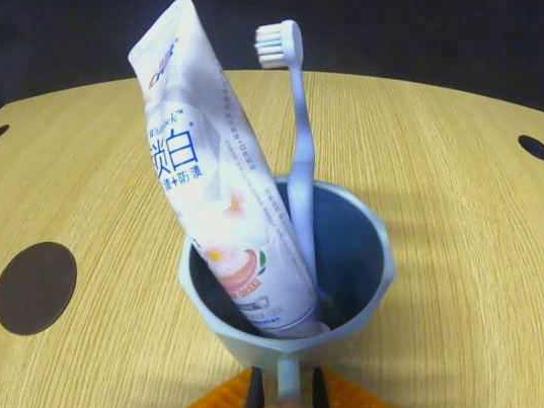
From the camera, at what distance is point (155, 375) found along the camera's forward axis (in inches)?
6.60

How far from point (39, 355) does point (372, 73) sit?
0.529 meters

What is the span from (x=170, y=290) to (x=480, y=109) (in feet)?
1.496

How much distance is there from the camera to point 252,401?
0.105 metres

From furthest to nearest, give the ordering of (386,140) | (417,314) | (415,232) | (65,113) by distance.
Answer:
(65,113) → (386,140) → (415,232) → (417,314)

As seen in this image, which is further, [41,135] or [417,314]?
[41,135]

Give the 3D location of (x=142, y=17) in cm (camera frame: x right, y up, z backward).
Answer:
(-18.1, 30.2, -35.7)

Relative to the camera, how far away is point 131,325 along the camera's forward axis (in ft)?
0.633

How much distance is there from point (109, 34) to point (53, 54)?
0.409 ft

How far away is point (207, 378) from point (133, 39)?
19.27 inches

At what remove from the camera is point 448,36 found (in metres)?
0.327

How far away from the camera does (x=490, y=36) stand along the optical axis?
11.84 inches

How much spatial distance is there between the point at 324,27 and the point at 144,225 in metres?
0.345

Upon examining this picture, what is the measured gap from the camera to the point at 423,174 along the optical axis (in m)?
0.286

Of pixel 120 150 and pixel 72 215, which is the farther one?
pixel 120 150

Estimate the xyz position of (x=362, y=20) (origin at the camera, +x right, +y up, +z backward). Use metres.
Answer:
(0.109, 0.267, -0.339)

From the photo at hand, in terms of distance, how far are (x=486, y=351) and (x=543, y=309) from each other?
7.4cm

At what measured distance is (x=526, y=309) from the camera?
0.591 ft

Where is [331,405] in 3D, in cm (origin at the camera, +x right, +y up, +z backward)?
(2.2, -8.6, -9.9)

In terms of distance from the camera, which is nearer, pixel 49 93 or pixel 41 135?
pixel 41 135

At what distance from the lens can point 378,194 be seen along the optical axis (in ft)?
0.889

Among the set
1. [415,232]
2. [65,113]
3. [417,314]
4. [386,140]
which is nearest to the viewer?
[417,314]

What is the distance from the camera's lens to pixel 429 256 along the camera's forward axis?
0.224m
